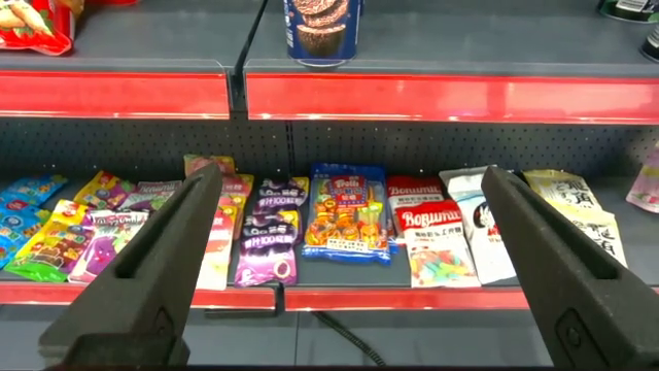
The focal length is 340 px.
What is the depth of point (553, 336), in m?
0.096
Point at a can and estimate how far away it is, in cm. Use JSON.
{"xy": [321, 20], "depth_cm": 27.3}
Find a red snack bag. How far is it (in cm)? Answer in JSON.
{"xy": [37, 21], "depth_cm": 31.3}
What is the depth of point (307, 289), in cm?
60.2
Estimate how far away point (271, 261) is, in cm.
62.0
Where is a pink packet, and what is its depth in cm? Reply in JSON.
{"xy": [642, 186], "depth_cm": 73.3}
